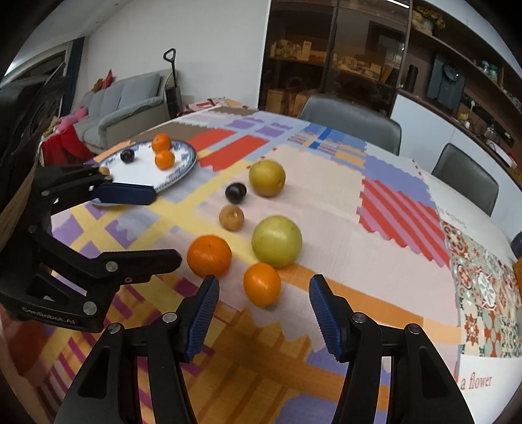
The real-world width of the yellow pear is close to 49mm.
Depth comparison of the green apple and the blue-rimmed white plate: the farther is the blue-rimmed white plate.
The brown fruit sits 208mm from the camera.
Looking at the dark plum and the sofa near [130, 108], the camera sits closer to the dark plum.
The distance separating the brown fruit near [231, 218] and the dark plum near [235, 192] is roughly 47mm.
